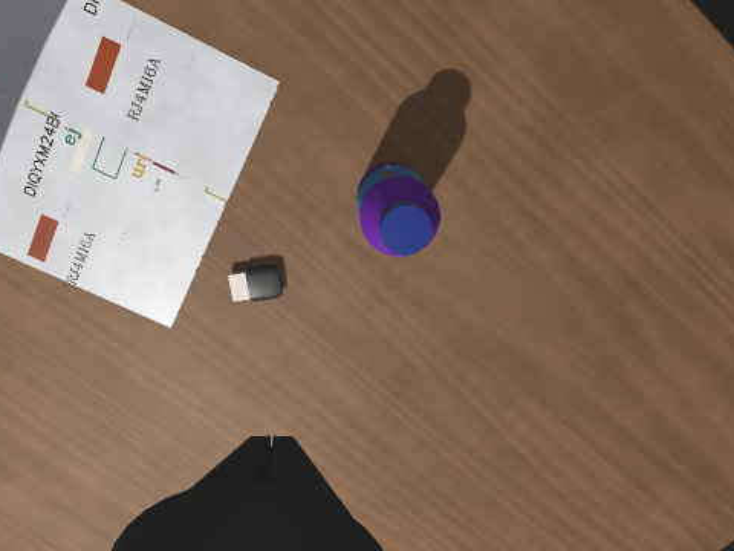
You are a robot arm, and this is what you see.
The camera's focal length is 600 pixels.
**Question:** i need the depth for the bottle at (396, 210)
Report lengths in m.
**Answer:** 0.345 m

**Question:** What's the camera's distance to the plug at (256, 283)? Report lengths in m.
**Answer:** 0.449 m

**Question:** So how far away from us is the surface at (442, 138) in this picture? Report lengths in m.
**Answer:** 0.435 m

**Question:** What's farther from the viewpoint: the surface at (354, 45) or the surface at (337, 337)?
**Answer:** the surface at (337, 337)

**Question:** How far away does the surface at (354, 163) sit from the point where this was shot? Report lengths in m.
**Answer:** 0.437 m

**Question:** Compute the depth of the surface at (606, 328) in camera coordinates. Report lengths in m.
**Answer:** 0.490 m

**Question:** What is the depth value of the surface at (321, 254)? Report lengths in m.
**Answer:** 0.458 m

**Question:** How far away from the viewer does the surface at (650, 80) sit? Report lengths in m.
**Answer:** 0.430 m

